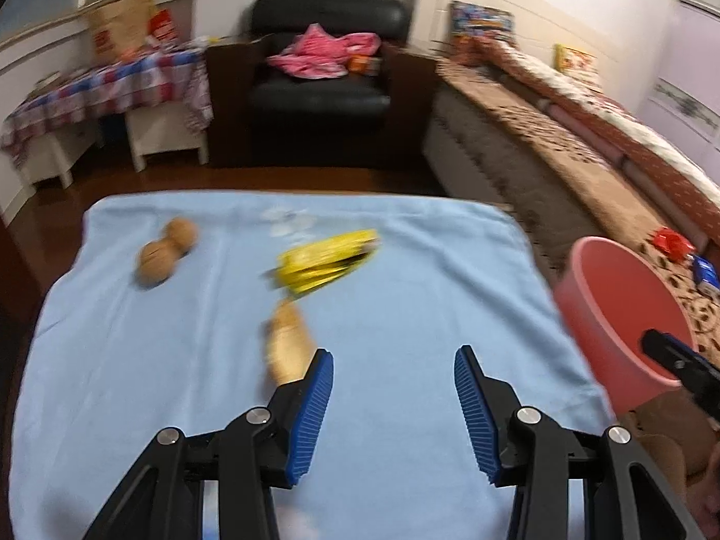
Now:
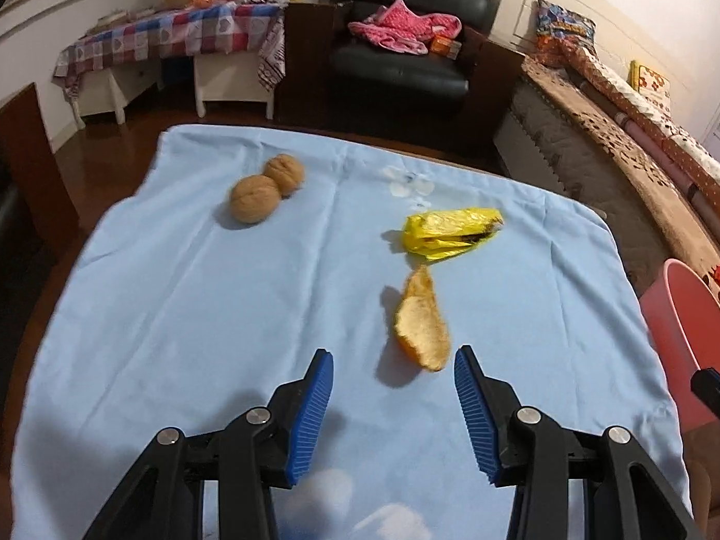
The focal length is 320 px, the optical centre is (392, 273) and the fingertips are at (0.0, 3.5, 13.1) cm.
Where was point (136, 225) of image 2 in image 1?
[73, 297]
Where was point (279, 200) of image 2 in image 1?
[179, 257]
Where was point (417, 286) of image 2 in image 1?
[286, 317]
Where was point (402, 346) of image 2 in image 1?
[275, 372]
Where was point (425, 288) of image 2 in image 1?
[291, 319]
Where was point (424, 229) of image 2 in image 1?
[293, 264]
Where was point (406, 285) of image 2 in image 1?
[275, 318]
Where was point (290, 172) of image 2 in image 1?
[186, 231]
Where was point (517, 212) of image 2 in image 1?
[400, 226]
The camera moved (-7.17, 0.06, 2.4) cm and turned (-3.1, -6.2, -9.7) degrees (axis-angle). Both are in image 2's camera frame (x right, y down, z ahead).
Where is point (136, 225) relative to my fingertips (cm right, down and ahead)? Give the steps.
Match in image 1: (73, 297)
Lens distortion: too large to triangulate
Depth by eye ≈ 18.1 cm
Right of the camera ≈ -19.3 cm
Down from the camera ≈ -3.6 cm
From the fingertips = (right, down, depth) - fingertips = (-19.3, -3.6, 18.1) - (0.0, 3.5, 13.1) = (-19.3, -7.1, 5.0) cm
Would closing now pinch that exact spot? no
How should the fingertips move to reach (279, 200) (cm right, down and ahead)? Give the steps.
Match in image 1: (179, 257)
Lens distortion: too large to triangulate
Depth by eye ≈ 22.5 cm
Right of the camera ≈ -8.5 cm
Down from the camera ≈ -5.5 cm
From the fingertips = (right, down, depth) - fingertips = (-8.5, -5.5, 22.5) - (0.0, 3.5, 13.1) = (-8.5, -9.0, 9.4) cm
Would closing now pinch that exact spot? no
